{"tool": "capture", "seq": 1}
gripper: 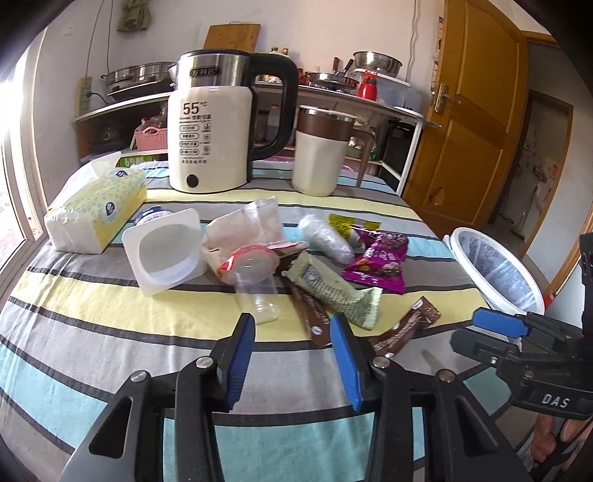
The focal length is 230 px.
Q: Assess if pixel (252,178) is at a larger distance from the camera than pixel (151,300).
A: yes
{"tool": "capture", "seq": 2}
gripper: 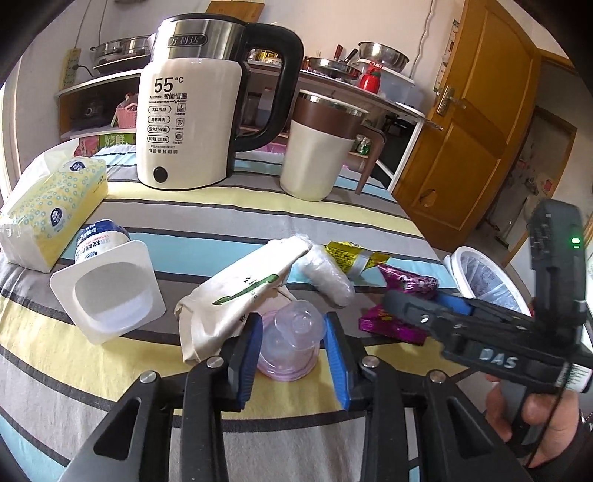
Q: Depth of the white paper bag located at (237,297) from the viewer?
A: 4.2 inches
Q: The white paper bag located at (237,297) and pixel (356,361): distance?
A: 2.4 inches
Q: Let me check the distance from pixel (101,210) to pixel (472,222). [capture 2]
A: 73.2 inches
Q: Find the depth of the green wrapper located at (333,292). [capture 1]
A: 6.6 inches
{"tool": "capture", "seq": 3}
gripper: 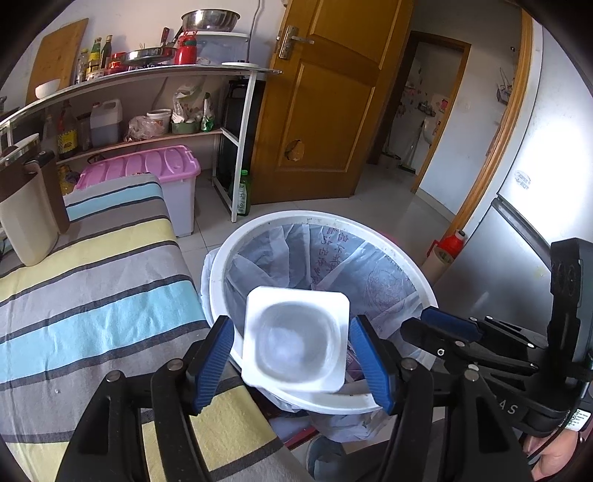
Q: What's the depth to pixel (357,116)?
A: 43.9 inches
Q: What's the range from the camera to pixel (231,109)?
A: 36.5 inches
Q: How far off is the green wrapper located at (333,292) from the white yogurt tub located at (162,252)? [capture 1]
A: 5.4 inches
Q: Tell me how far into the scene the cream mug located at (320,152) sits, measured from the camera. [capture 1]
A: 11.8 inches
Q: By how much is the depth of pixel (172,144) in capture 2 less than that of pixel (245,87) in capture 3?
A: 28.3 inches
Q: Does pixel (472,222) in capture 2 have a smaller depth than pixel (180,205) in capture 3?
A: no
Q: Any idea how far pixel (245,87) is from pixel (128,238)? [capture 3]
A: 44.7 inches
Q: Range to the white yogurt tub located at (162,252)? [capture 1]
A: 6.3 inches
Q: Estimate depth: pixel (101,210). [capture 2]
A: 7.1 inches
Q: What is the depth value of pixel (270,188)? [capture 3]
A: 47.4 inches
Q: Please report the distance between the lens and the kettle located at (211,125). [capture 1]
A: 9.9 inches
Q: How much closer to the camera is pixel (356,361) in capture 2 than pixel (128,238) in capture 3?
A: 4.8 inches
